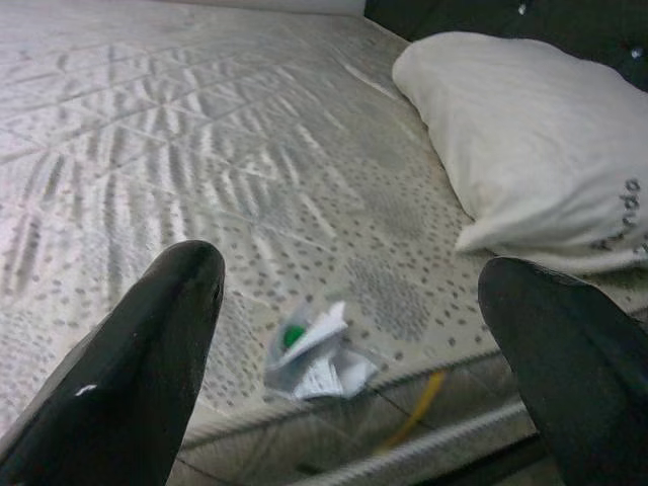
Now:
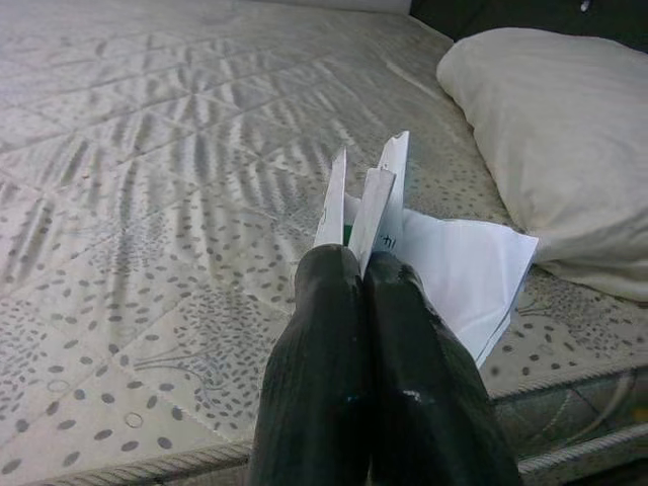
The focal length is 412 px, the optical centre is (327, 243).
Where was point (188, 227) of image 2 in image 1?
[172, 233]
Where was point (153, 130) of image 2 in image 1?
[126, 142]
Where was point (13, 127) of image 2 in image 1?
out of view
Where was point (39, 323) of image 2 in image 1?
[44, 329]
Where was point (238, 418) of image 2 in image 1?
[234, 397]
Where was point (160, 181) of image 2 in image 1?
[139, 192]
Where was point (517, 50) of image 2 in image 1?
[462, 54]
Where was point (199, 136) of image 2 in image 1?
[172, 146]
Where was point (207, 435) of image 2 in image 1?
[206, 412]
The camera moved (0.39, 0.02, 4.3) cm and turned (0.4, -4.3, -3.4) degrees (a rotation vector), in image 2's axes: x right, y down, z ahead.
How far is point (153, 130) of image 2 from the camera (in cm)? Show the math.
Same point in image 1: (126, 142)
Lens distortion: small
Without the rotation = (126, 142) rotated by (-0.4, 4.3, 3.4) degrees = (169, 138)
Parallax in x = 169 − 153 = 16 px
Pixels from centre = 169 − 327 = -158 px
Depth = (focal length × move right − pixels from centre × move ahead) ÷ parallax = (412 × 0.39 − (-158) × 4.3) ÷ 16 = (160.68 − (-679.4)) ÷ 16 = 840.08 ÷ 16 = 52.5 cm
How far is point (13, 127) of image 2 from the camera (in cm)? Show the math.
Same point in image 1: out of view, so can't triangulate
Depth by eye ≈ 48.5 cm
